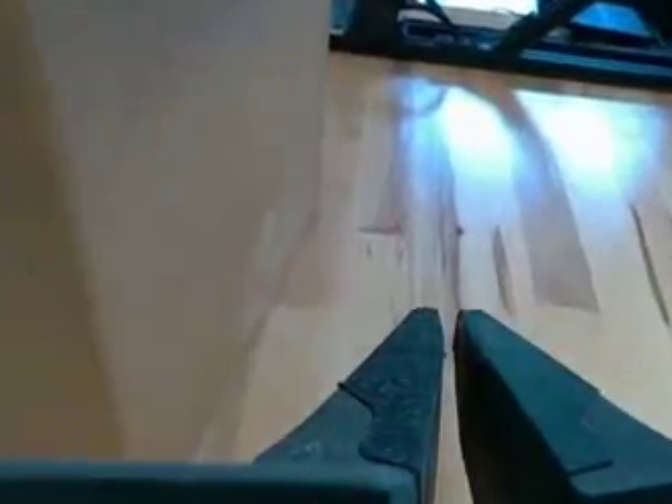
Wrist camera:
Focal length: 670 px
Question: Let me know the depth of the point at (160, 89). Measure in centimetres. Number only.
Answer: 23.2

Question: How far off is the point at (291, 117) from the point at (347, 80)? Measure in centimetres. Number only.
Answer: 29.8

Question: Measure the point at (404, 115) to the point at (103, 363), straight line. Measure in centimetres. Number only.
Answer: 43.0

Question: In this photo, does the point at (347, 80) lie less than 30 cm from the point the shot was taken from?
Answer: nope

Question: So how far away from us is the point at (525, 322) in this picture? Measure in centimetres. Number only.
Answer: 41.8

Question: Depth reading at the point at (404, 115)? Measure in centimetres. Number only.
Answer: 61.0

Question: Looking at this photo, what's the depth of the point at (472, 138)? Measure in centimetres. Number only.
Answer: 58.9

